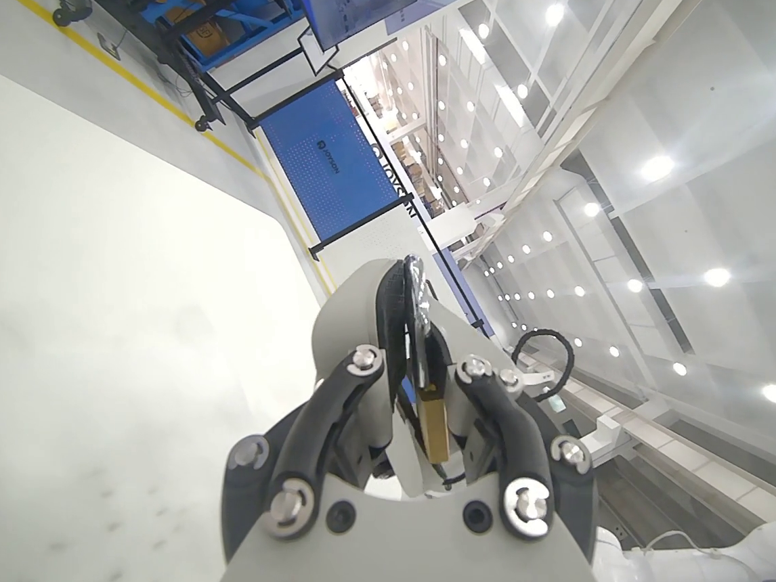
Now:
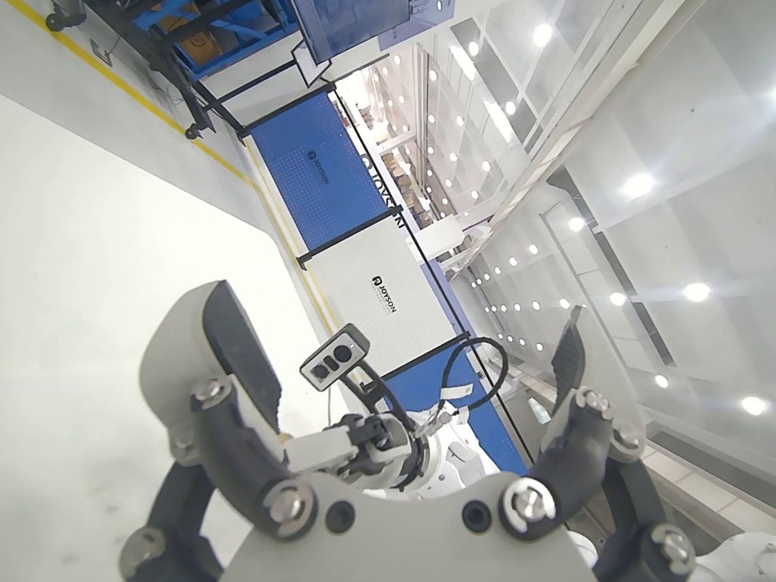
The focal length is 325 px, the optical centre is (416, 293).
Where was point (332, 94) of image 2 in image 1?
[340, 82]
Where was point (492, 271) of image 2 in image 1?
[505, 260]
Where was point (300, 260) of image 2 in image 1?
[312, 251]
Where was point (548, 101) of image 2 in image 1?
[561, 83]
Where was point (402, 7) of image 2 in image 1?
out of view
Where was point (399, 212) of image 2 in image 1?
[411, 200]
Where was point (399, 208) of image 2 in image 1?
[410, 196]
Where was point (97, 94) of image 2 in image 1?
[106, 88]
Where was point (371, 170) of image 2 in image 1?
[381, 159]
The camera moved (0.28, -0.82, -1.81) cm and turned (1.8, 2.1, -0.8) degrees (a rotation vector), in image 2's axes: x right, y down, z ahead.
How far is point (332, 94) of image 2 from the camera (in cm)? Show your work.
Same point in image 1: (340, 82)
Lens distortion: small
With the camera's turn undone = (340, 82) rotated by (-1.8, -2.1, 0.8) degrees = (332, 93)
Disparity in y = 93 - 94 = -1 px, too small to triangulate
Depth: about 335.8 cm
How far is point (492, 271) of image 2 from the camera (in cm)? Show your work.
Same point in image 1: (505, 260)
Lens distortion: small
With the camera's turn undone = (505, 260) rotated by (-1.8, -2.1, 0.8) degrees = (492, 272)
Disparity in y = 272 - 271 = 1 px, too small to triangulate
Depth: about 823.3 cm
